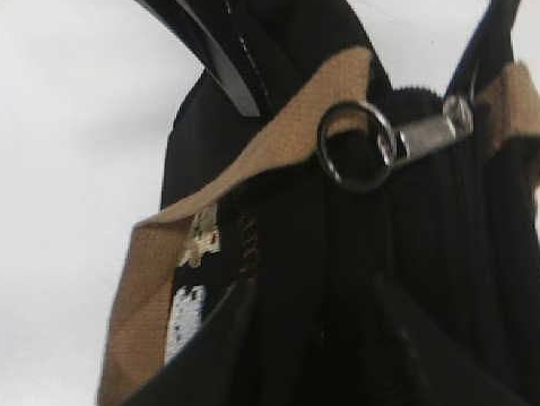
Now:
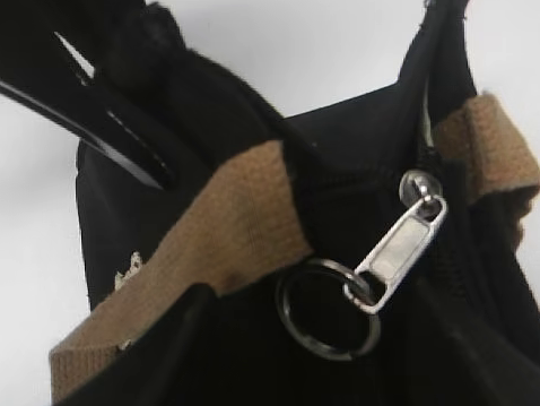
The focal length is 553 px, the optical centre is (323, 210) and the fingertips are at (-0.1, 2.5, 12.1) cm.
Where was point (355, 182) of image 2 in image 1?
[412, 94]
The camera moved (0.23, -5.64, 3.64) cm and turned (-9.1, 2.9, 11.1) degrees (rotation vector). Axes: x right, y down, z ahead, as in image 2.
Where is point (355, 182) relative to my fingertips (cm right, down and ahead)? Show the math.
Same point in image 1: (412, 94)
Lens distortion: small
Without the rotation = (412, 94) rotated by (9.1, -2.9, -11.1) degrees = (354, -13)
Parallax in y = -13 - 182 = -195 px
Pixels from centre = -13 - 210 = -223 px
Depth = (focal length · move down - pixels from centre · move ahead) / parallax = (553 · (-5.64) - (-223) · 3.64) / (-195) = (-3118.92 - (-811.72)) / (-195) = -2307.2 / (-195) = 11.8 cm
Right of the camera = (x - centre x) · depth / focal length = (355 - 323) · 11.8 / 553 = 0.7 cm
Down from the camera = (y - centre y) · depth / focal length = (182 - 210) · 11.8 / 553 = -0.6 cm
Offset = (right, down, depth) - fingertips = (0.7, -0.6, 11.8) - (-0.1, 2.5, 12.1) = (0.8, -3.1, -0.3) cm
Would closing now pinch that exact spot? no
